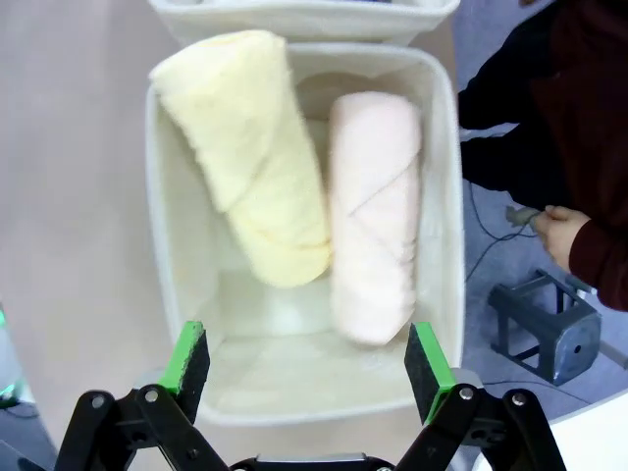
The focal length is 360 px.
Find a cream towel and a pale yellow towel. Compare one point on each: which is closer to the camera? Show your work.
Cream towel: at (373, 206), depth ≈ 27.4 cm
Pale yellow towel: at (250, 147), depth ≈ 20.4 cm
Depths: 20.4 < 27.4
Answer: pale yellow towel
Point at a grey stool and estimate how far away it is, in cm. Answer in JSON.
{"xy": [540, 329], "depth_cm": 110.3}
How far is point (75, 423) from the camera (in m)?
0.07
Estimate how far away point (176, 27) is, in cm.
21.5
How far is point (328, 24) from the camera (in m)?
0.22
